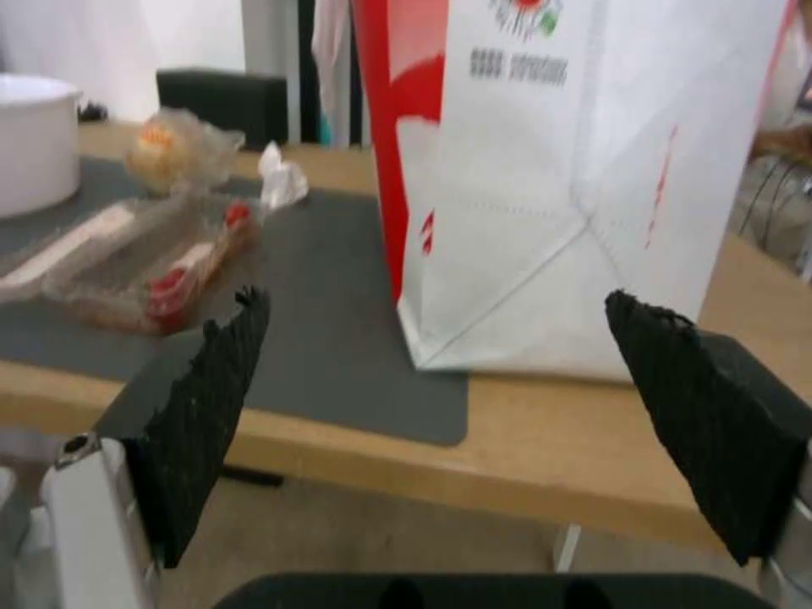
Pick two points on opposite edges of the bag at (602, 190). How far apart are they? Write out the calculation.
Physical size ≈ 24.5 cm
Edges: (379, 190), (736, 190)
Size in the image = 736 − 379 = 357 px
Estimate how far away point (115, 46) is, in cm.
86.7
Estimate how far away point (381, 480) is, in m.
0.26
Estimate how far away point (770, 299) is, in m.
0.46
